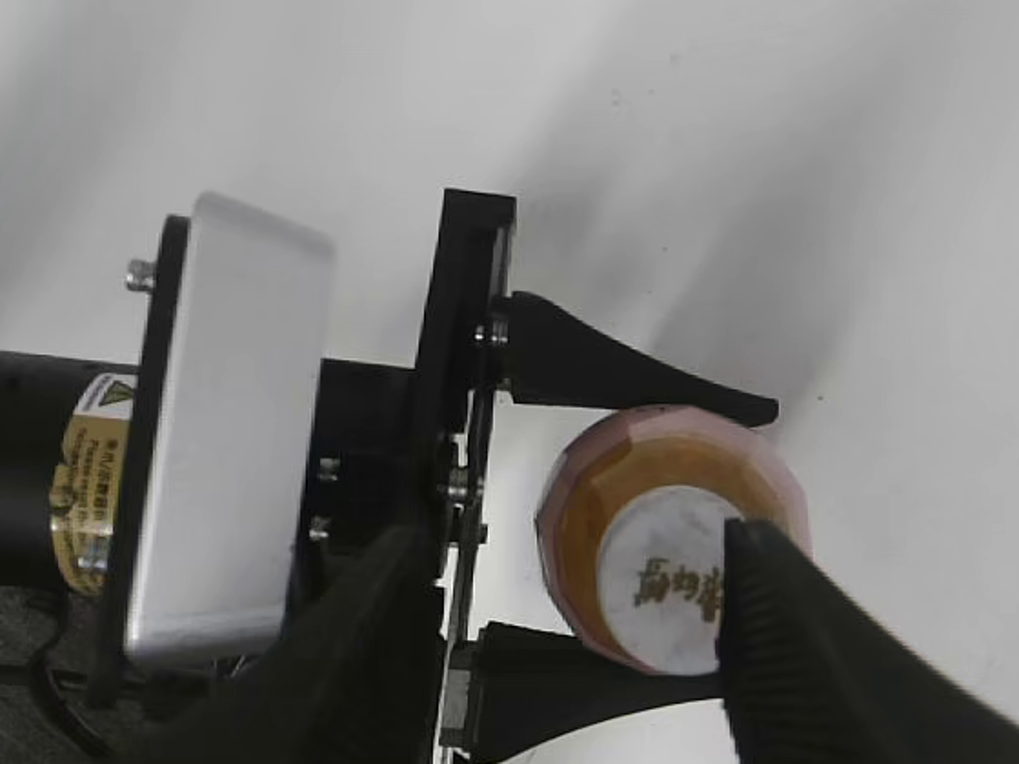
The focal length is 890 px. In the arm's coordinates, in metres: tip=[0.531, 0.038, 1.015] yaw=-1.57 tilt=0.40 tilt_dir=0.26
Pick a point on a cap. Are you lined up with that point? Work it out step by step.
Cap: at (677, 586)
Where the gripper would land: (590, 553)
Gap right in the image ~ 0.014 m
Gap up in the image ~ -0.005 m
Image right, in the arm's axes = (cos(yaw), sin(yaw)) = (cos(-1.57), sin(-1.57)) = (0.001, -1.000)
Image up, in the arm's axes = (-sin(yaw), cos(yaw)) = (1.000, 0.001)
Move = gap right * image right + gap up * image up = 0.014 * (0.001, -1.000) + (-0.005) * (1.000, 0.001) = (-0.005, -0.014) m
Goal = tip + move = (0.531, 0.038) + (-0.005, -0.014) = (0.526, 0.024) m
Length of the move = sqrt((-0.005)**2 + (-0.014)**2) = 0.015 m
Lined up (within 0.02 m)? 0.015 < 0.02, so yes
